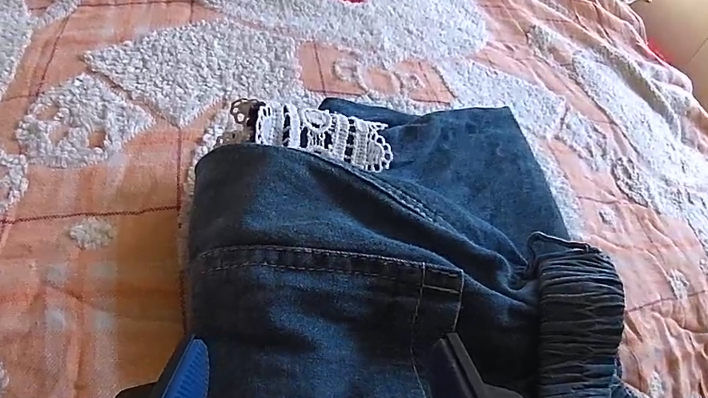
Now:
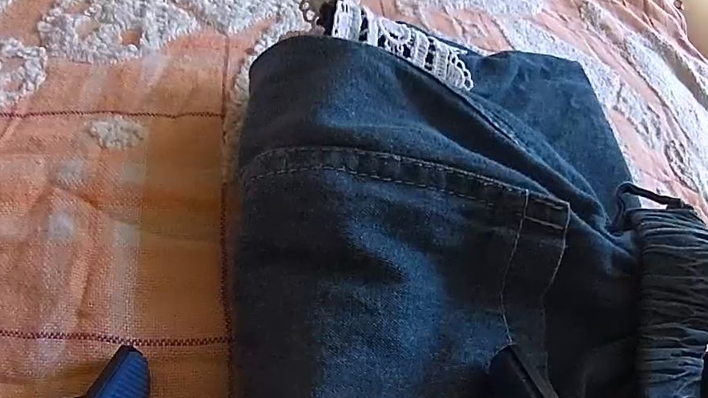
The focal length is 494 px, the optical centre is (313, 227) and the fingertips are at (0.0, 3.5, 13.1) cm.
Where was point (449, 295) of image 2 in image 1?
[362, 355]
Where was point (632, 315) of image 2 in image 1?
[532, 357]
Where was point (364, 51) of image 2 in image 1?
[280, 156]
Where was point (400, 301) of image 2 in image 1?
[315, 366]
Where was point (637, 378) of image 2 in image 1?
out of view
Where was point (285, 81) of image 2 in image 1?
[218, 189]
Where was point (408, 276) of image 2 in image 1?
[322, 345]
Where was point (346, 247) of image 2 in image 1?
[270, 327]
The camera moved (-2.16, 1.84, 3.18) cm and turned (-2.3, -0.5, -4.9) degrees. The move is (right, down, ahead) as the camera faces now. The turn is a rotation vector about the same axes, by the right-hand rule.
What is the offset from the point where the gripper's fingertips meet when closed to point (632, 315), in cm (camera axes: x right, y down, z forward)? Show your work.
In image 1: (532, 357)
Lens distortion: too large to triangulate
Depth ≈ 12.0 cm
Right of the camera ≈ 9.2 cm
Down from the camera ≈ 2.5 cm
From the fingertips = (right, down, depth) - fingertips = (9.2, 2.5, 12.0) - (0.0, 3.5, 13.1) = (9.2, -1.0, -1.1) cm
Between the fingers? no
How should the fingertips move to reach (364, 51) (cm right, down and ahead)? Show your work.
In image 1: (280, 156)
Lens distortion: too large to triangulate
Depth ≈ 13.4 cm
Right of the camera ≈ 1.4 cm
Down from the camera ≈ -5.0 cm
From the fingertips = (right, down, depth) - fingertips = (1.4, -5.0, 13.4) - (0.0, 3.5, 13.1) = (1.4, -8.5, 0.3) cm
Between the fingers? no
